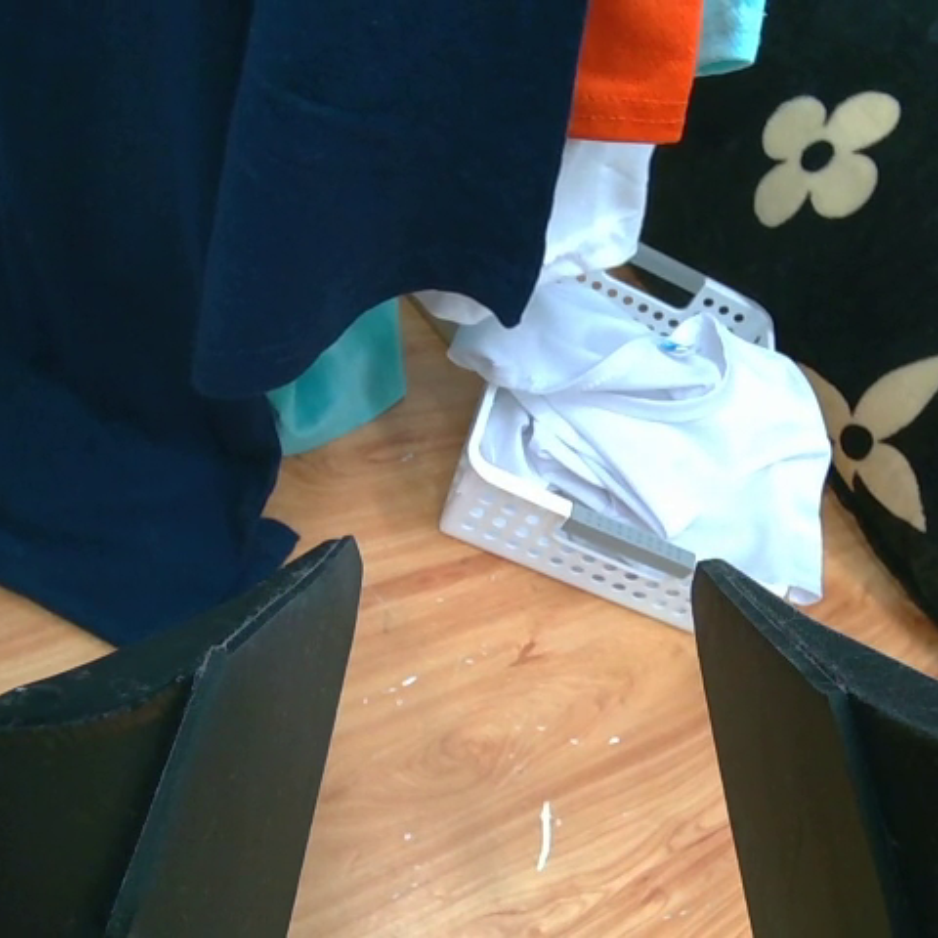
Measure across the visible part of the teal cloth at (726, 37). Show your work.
Real size ≈ 1.8 cm
Opposite edges: (700, 34), (758, 41)
Apparent size = √((758 − 700)² + (41 − 34)²) = 58 px
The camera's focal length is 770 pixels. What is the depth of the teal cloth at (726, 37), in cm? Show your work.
Depth = focal length × real size / apparent size = 770 × 1.8 / 58 = 23.9 cm
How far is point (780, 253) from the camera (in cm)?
59.8
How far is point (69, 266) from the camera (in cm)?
31.8
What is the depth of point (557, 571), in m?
0.481
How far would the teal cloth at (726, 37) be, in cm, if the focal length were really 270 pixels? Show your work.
Depth = focal length × real size / apparent size = 270 × 1.8 / 58 = 8.4 cm
